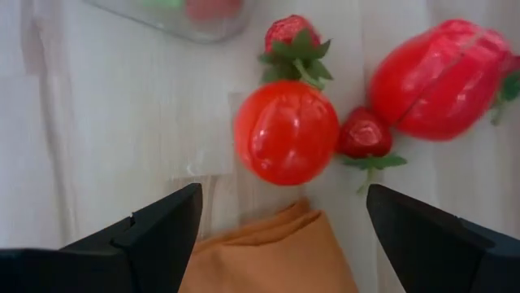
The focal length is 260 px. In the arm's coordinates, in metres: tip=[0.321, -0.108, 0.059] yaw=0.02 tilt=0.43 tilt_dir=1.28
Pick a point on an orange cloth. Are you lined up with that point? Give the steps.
Orange cloth: pixel (279, 256)
Where the gripper would land: (267, 185)
Error right in the picture ≈ 0.003 m
Error up in the picture ≈ -0.037 m
Picture right, in the arm's axes = (cos(yaw), sin(yaw)) = (cos(0.02), sin(0.02)) = (1.000, 0.020)
Picture up, in the arm's axes = (-sin(yaw), cos(yaw)) = (-0.020, 1.000)
Move = error right × picture right + error up × picture up = 0.003 × (1.000, 0.020) + (-0.037) × (-0.020, 1.000) = (0.004, -0.037) m
Target = tip + move = (0.321, -0.108) + (0.004, -0.037) = (0.325, -0.145) m
Distance to move = √(0.004² + (-0.037)²) = 0.037 m
Lined up (within 0.02 m)? 0.037 ≥ 0.02, so no
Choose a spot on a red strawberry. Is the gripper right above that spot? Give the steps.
Red strawberry: pixel (286, 28)
Where the gripper would land: (267, 185)
Error right in the picture ≈ 0.005 m
Error up in the picture ≈ 0.083 m
Picture right, in the arm's axes = (cos(yaw), sin(yaw)) = (cos(0.02), sin(0.02)) = (1.000, 0.020)
Picture up, in the arm's axes = (-sin(yaw), cos(yaw)) = (-0.020, 1.000)
Move = error right × picture right + error up × picture up = 0.005 × (1.000, 0.020) + 0.083 × (-0.020, 1.000) = (0.003, 0.083) m
Target = tip + move = (0.321, -0.108) + (0.003, 0.083) = (0.324, -0.025) m
Distance to move = √(0.003² + 0.083²) = 0.083 m
Lined up (within 0.02 m)? 0.083 ≥ 0.02, so no
